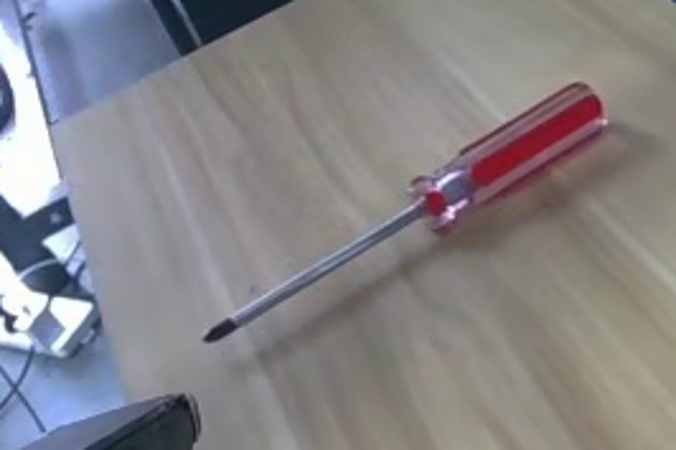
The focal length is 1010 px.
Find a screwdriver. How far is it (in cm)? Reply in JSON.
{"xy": [501, 156], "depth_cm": 39.3}
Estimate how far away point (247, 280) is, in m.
0.417
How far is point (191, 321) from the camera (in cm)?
41.0
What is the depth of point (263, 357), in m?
0.384
